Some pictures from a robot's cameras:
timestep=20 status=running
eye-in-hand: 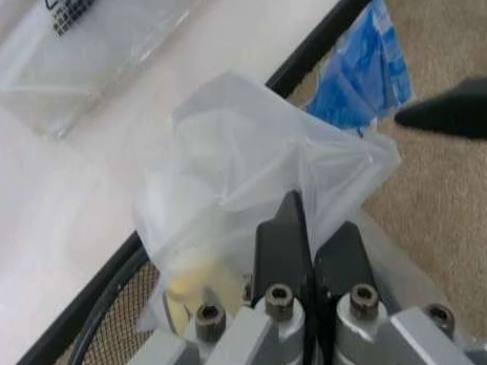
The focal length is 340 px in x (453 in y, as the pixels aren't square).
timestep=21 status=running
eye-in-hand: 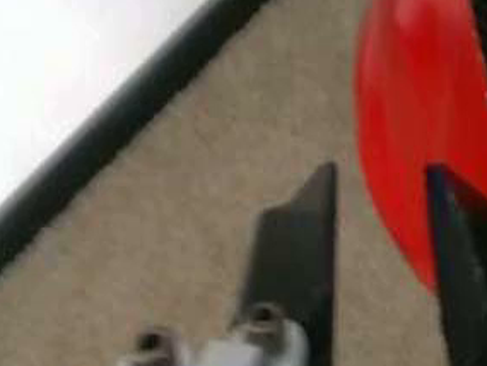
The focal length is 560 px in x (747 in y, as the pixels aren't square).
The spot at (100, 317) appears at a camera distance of 528 millimetres.
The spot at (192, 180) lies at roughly 537 millimetres from the camera.
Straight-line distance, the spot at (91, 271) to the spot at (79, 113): 110 millimetres.
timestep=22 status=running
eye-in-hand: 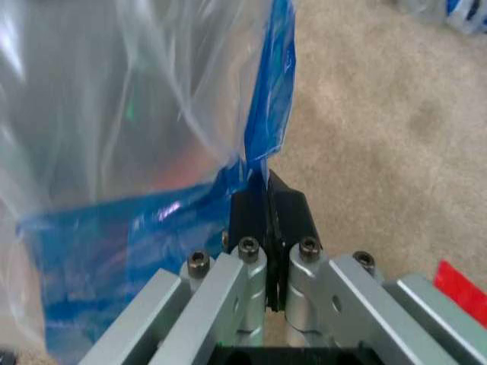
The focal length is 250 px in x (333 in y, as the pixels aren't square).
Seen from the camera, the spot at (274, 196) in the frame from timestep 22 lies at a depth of 119 millimetres.
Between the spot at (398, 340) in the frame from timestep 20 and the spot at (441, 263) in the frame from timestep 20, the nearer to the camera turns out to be the spot at (398, 340) in the frame from timestep 20.
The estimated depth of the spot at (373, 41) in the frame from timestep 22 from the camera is 623 millimetres.
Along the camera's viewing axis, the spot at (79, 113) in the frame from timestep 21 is 505 millimetres out.
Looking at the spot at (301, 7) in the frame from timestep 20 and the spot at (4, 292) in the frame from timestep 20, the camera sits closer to the spot at (4, 292) in the frame from timestep 20.
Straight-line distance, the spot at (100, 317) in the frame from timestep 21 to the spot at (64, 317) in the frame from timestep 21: 34 millimetres.
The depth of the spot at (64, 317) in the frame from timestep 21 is 536 millimetres.
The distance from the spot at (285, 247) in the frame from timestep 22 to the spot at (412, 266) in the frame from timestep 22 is 429 millimetres.
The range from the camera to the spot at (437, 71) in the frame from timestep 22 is 597 millimetres.
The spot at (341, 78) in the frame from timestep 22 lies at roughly 569 millimetres from the camera.
